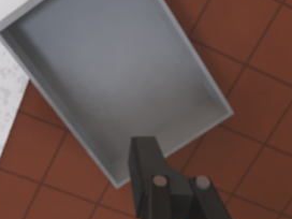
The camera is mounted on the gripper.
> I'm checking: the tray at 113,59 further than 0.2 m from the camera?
Yes.
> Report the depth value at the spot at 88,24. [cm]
24.2 cm.
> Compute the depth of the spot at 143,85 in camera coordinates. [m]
0.267 m.
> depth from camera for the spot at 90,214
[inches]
11.9 in.
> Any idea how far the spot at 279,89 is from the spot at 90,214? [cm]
16.0 cm.
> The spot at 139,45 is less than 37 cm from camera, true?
Yes.
